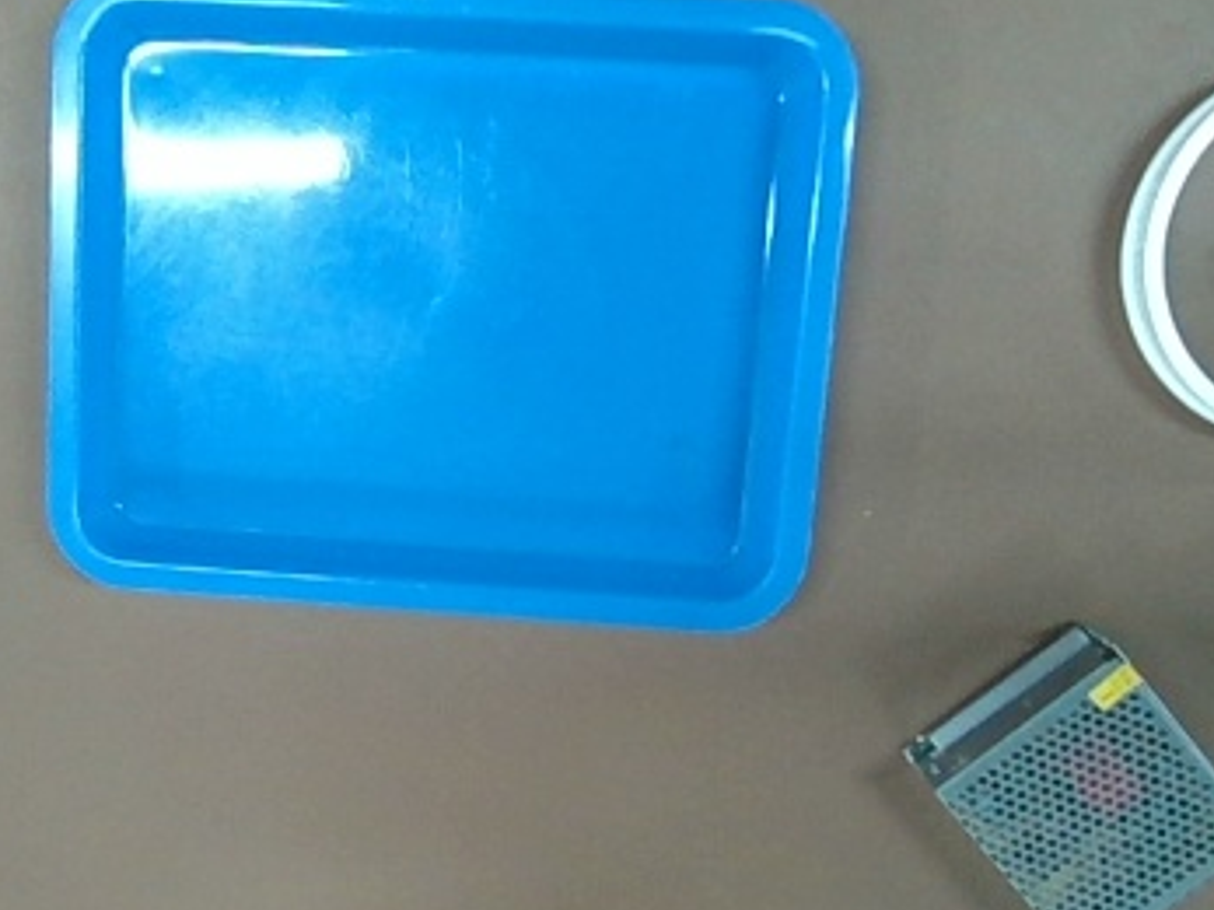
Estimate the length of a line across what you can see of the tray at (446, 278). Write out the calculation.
True span ~ 33.2 cm
Edges: (54, 281), (830, 318)
Apparent span = sqrt((830 - 54)**2 + (318 - 281)**2) = 777 px
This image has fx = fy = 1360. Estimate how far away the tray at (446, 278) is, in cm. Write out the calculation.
Depth = focal length * true span / apparent span = 1360 * 33.2 / 777 = 58.1 cm
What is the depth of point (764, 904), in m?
0.65
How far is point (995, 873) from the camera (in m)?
0.64
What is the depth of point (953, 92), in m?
0.57
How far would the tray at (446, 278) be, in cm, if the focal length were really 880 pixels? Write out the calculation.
Depth = focal length * true span / apparent span = 880 * 33.2 / 777 = 37.6 cm
